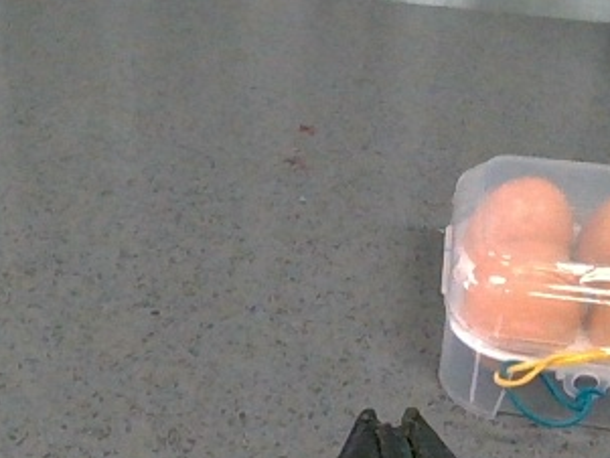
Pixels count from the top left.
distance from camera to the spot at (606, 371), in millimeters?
275
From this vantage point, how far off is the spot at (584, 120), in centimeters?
53.7
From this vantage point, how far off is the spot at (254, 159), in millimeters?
467
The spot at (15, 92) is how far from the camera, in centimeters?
53.1
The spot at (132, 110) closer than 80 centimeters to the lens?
Yep.
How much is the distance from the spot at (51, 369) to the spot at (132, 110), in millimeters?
244
